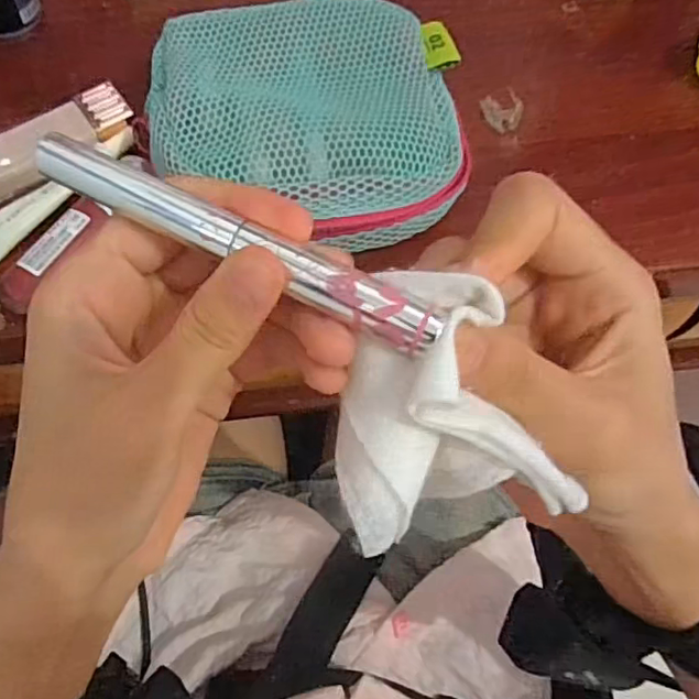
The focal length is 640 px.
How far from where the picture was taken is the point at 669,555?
0.223 metres

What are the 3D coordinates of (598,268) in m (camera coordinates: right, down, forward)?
(0.063, -0.020, 0.178)

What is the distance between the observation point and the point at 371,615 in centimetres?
39.6

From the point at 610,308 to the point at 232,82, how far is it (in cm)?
22.3

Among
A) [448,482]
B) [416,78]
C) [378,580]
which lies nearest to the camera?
[448,482]

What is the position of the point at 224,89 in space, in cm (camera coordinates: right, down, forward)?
(-6.3, -12.6, 31.6)

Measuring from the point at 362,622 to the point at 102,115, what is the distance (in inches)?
13.07

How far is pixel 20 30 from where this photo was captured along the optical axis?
0.379 meters

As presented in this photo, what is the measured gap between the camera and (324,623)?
0.375 meters

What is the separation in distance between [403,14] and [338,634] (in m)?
0.348

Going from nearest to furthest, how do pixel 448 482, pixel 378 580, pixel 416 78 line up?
1. pixel 448 482
2. pixel 416 78
3. pixel 378 580

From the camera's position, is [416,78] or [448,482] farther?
[416,78]

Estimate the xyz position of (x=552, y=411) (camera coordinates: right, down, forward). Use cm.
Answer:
(5.2, 1.7, 17.5)

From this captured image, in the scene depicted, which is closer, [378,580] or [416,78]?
[416,78]

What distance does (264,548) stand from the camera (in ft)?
1.418

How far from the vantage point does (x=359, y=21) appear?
34.9cm

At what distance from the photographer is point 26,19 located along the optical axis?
37.9 centimetres

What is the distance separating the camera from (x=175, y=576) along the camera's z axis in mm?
415

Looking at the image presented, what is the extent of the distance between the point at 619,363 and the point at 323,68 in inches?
8.94

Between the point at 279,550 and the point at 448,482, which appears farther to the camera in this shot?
the point at 279,550

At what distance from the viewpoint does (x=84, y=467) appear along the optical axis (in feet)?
0.504

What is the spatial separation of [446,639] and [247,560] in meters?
0.139

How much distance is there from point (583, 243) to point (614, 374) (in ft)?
0.123
